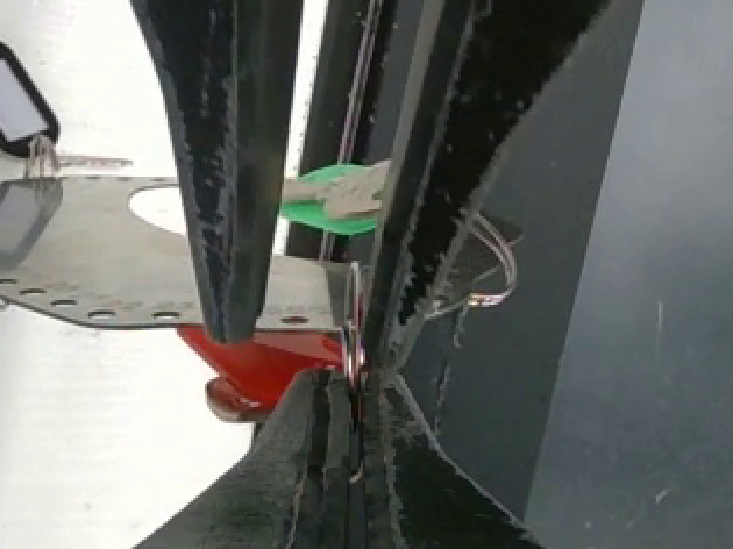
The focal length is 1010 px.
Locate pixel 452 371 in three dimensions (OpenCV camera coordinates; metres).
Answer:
(0.039, 0.044, 0.459)

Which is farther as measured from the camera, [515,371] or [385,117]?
[515,371]

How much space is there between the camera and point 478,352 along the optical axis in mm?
464

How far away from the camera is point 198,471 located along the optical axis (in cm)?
40.7

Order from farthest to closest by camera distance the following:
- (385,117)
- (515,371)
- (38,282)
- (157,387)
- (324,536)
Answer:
1. (515,371)
2. (385,117)
3. (157,387)
4. (38,282)
5. (324,536)

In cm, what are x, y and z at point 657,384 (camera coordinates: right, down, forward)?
(15.3, 5.8, 53.1)

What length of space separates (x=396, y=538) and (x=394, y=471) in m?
0.017

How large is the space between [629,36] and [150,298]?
1.206 feet

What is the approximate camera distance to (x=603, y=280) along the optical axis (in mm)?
497

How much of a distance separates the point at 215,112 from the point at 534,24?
30 mm

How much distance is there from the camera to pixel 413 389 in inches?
17.77

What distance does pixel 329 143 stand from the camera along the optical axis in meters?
0.411

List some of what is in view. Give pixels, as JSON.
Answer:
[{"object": "red key", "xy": [261, 366]}, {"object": "keyring", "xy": [70, 250]}, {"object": "green key", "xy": [329, 196]}]

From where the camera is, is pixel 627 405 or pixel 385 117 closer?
pixel 385 117

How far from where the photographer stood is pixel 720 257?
1.760 ft

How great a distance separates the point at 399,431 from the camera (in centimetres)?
11.5

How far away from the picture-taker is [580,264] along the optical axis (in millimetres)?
487

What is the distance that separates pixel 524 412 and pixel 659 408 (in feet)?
0.310
